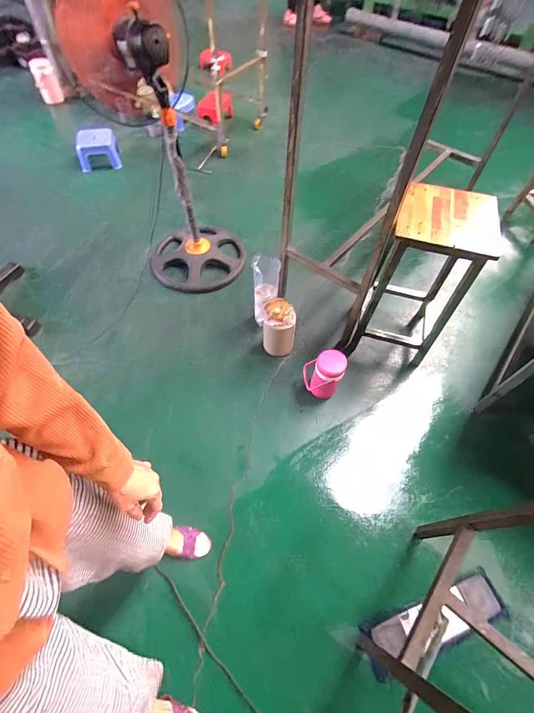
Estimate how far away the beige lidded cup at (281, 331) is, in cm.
141.5
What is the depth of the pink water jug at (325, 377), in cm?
131.7
